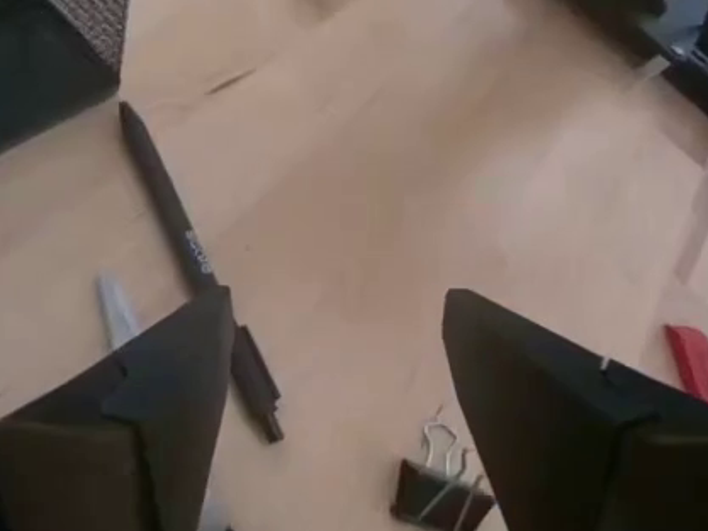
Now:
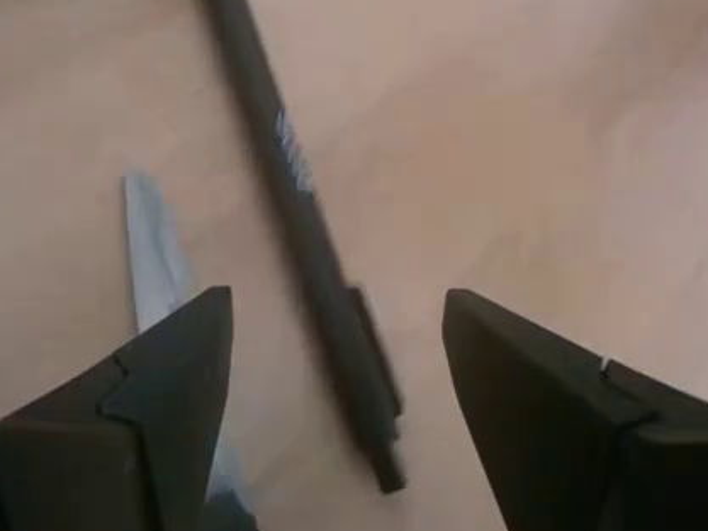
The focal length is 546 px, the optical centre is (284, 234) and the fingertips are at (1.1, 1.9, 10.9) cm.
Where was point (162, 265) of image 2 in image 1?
[126, 328]
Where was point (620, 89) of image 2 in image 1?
[410, 173]
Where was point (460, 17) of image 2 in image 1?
[302, 141]
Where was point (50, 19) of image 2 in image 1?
[42, 183]
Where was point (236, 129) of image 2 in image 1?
[160, 238]
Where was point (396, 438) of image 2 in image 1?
[274, 410]
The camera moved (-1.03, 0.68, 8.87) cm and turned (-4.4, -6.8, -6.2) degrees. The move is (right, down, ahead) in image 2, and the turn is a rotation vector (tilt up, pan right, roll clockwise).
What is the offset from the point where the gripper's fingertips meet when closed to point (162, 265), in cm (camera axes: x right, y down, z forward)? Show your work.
Same point in image 1: (126, 328)
Lens distortion: small
Corrected for the turn = (126, 328) rotated by (4.4, 6.8, 6.2) degrees = (189, 270)
Disparity in x = 189 - 162 = 27 px
Pixels from centre = 189 - 284 = -95 px
Depth = (focal length · move right - pixels from centre · move ahead) / disparity = (546 · (-1.03) - (-95) · 8.87) / 27 = (-562.38 - (-842.65)) / 27 = 280.27 / 27 = 10.4 cm
Right of the camera = (x - centre x) · depth / focal length = (162 - 284) · 10.4 / 546 = -2.3 cm
Down from the camera = (y - centre y) · depth / focal length = (265 - 234) · 10.4 / 546 = 0.6 cm
Offset = (right, down, depth) - fingertips = (-2.3, 0.6, 10.4) - (1.1, 1.9, 10.9) = (-3.4, -1.3, -0.5) cm
Would the fingertips close on that exact spot? maybe
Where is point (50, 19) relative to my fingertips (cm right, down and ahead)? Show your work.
Same point in image 1: (42, 183)
Lens distortion: small
Corrected for the turn = (42, 183) rotated by (4.4, 6.8, 6.2) degrees = (122, 122)
Disparity in y = 122 - 19 = 103 px
Pixels from centre = 122 - 234 = -112 px
Depth = (focal length · move down - pixels from centre · move ahead) / disparity = (546 · 0.68 - (-112) · 8.87) / 103 = (371.28 - (-993.44)) / 103 = 1364.72 / 103 = 13.2 cm
Right of the camera = (x - centre x) · depth / focal length = (50 - 284) · 13.2 / 546 = -5.7 cm
Down from the camera = (y - centre y) · depth / focal length = (19 - 234) · 13.2 / 546 = -5.2 cm
Offset = (right, down, depth) - fingertips = (-5.7, -5.2, 13.2) - (1.1, 1.9, 10.9) = (-6.8, -7.1, 2.3) cm
Would the fingertips close on that exact spot? no
